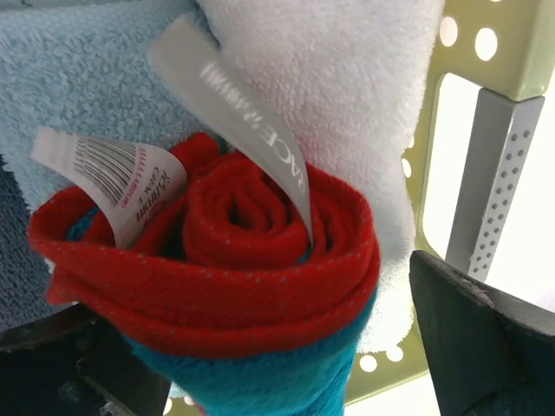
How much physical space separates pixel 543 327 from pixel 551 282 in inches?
13.59

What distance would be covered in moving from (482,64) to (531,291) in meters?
0.32

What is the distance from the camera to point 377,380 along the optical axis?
0.610ft

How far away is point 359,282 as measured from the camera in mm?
84

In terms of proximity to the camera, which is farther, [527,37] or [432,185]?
[432,185]

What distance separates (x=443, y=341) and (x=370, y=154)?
2.39 inches

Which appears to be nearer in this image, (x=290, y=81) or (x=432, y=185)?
(x=290, y=81)

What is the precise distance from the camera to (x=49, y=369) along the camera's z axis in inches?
2.59

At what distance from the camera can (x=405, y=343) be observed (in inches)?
7.35

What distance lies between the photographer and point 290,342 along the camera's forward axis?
0.251ft

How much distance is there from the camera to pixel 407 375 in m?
0.18

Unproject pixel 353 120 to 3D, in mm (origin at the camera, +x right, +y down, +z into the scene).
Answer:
(22, -26, 109)

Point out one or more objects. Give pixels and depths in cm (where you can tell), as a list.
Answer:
- white towel (323, 87): 10.3 cm
- pale green basket (497, 130): 10.9 cm
- red towel (211, 261)
- light blue towel (63, 87)

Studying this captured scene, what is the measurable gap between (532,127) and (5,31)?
0.14m

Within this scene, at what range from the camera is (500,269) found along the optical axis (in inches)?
11.74

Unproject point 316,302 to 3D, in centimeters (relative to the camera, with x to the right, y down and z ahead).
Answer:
(0.8, 2.0, 7.8)

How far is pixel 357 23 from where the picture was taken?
0.09 meters

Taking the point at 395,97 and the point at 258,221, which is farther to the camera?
the point at 395,97
